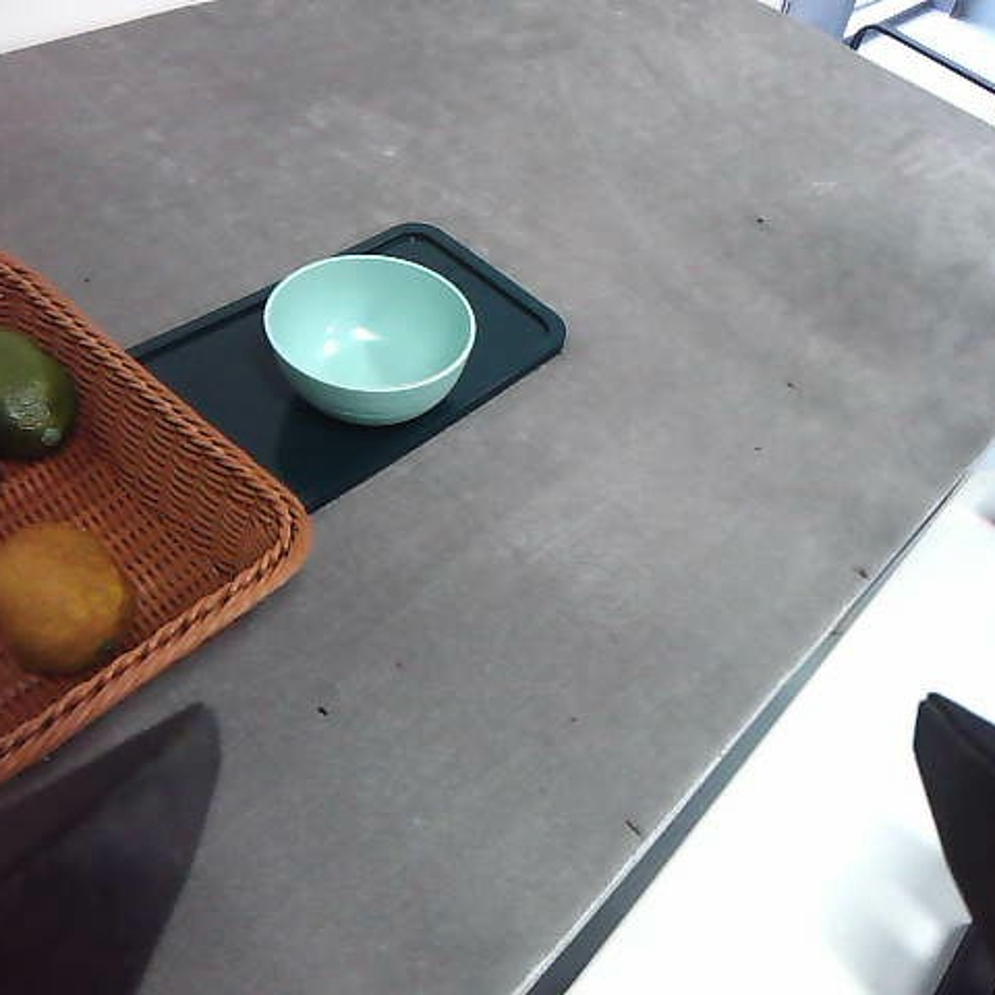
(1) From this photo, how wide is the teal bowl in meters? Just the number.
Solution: 0.118
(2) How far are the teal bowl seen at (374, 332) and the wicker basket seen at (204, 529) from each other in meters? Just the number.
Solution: 0.187
